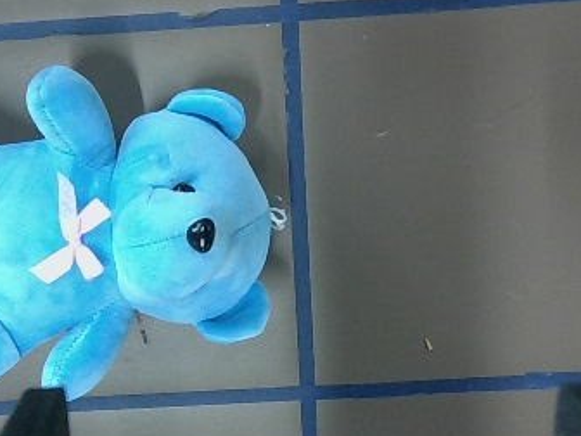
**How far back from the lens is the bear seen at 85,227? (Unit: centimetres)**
41.7

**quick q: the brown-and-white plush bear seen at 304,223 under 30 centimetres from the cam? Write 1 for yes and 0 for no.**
Not found

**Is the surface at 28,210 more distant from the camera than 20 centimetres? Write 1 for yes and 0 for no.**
1

